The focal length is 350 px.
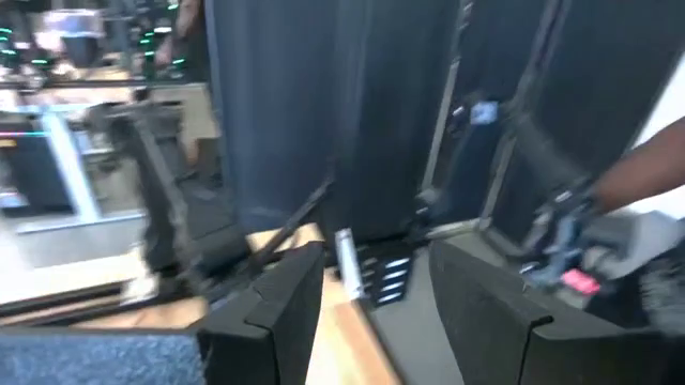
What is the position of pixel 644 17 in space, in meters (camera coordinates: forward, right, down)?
(1.670, 1.459, -0.866)

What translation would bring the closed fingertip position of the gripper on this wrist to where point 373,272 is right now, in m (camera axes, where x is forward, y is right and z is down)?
(0.790, 0.063, 0.180)

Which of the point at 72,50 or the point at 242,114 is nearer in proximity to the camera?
the point at 242,114

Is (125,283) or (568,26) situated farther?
(568,26)

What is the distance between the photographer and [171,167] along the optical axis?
42.7cm

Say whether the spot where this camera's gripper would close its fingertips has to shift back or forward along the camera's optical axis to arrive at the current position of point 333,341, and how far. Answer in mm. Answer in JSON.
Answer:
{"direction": "forward", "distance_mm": 559}

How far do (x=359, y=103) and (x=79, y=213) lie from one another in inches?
92.41

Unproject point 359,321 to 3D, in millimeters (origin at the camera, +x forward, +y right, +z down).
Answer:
(712, 29, 259)

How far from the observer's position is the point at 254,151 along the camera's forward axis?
1529 millimetres

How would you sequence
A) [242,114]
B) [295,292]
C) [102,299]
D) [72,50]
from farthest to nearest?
1. [72,50]
2. [242,114]
3. [102,299]
4. [295,292]

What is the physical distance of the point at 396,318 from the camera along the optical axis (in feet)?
5.58

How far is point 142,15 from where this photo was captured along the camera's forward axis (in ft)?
6.29

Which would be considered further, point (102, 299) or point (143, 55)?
point (143, 55)

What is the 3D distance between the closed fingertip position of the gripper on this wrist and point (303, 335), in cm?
3.8

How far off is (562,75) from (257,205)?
1.65 meters

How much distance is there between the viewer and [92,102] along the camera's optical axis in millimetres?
1809

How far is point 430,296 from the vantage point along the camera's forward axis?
1.83 metres

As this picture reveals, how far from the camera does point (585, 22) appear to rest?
62.97 inches

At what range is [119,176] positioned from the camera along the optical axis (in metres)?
2.67

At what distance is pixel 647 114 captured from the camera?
201.4cm

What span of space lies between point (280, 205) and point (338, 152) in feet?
3.55

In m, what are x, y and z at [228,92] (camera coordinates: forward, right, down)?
(1.373, -0.462, -0.410)

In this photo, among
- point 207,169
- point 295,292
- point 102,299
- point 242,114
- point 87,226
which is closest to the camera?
point 295,292

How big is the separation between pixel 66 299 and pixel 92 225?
1.79m

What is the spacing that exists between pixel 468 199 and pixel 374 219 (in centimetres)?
149.4

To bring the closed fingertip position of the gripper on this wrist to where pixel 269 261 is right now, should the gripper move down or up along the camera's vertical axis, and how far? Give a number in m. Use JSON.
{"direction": "down", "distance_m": 0.135}

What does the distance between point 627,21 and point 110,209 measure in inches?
123.86
